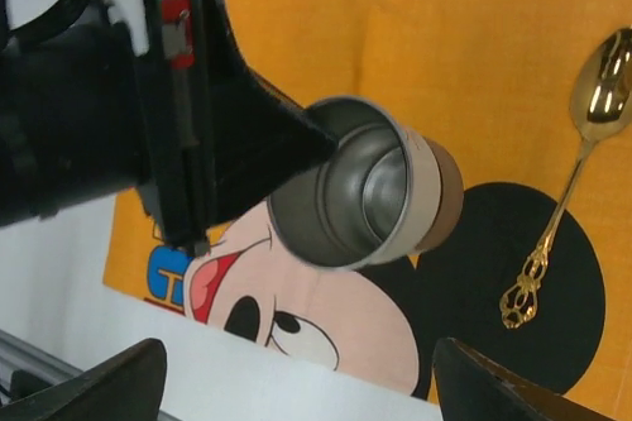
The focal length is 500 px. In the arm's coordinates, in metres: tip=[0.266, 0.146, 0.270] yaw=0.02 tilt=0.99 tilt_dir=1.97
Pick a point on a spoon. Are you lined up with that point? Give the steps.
Spoon: pixel (612, 86)
Going straight down, the gripper lands at: (470, 315)
Error right in the picture: about 0.094 m
Error up in the picture: about 0.147 m
Picture right, in the arm's axes = (cos(yaw), sin(yaw)) = (cos(0.02), sin(0.02)) = (1.000, 0.020)
Picture up, in the arm's axes = (-sin(yaw), cos(yaw)) = (-0.020, 1.000)
Move = error right * picture right + error up * picture up = 0.094 * (1.000, 0.020) + 0.147 * (-0.020, 1.000) = (0.091, 0.149) m
Target = tip + move = (0.266, 0.146) + (0.091, 0.149) = (0.357, 0.295) m
Distance to move = sqrt(0.091^2 + 0.149^2) = 0.175 m
Lined up (within 0.02 m)? 0.175 >= 0.02, so no
